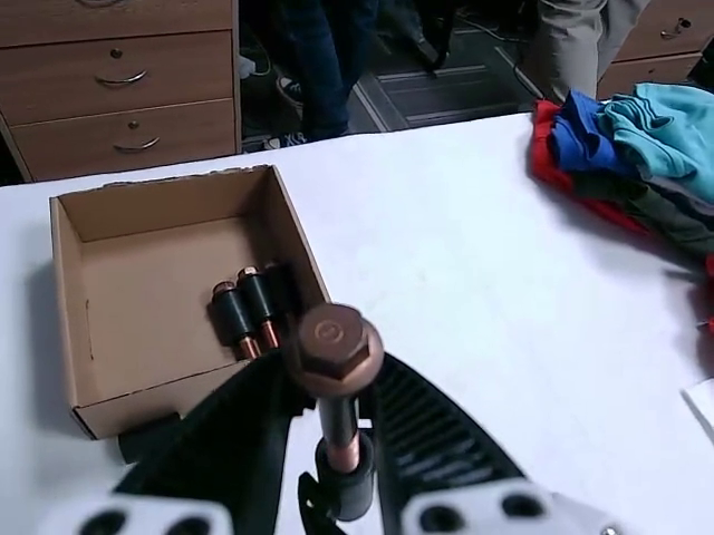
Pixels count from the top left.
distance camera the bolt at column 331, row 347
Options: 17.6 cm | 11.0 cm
11.0 cm
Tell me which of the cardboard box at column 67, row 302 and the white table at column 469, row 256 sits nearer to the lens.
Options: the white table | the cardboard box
the cardboard box
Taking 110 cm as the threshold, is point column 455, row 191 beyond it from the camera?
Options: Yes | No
No
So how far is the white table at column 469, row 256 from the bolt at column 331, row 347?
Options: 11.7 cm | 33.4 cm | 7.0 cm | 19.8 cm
33.4 cm
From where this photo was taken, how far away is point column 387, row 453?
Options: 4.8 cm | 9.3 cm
9.3 cm
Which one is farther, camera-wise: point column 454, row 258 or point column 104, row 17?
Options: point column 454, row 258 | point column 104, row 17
point column 104, row 17
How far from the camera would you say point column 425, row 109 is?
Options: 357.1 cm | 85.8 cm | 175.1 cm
175.1 cm
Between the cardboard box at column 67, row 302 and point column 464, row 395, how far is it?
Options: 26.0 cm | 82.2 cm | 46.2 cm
26.0 cm
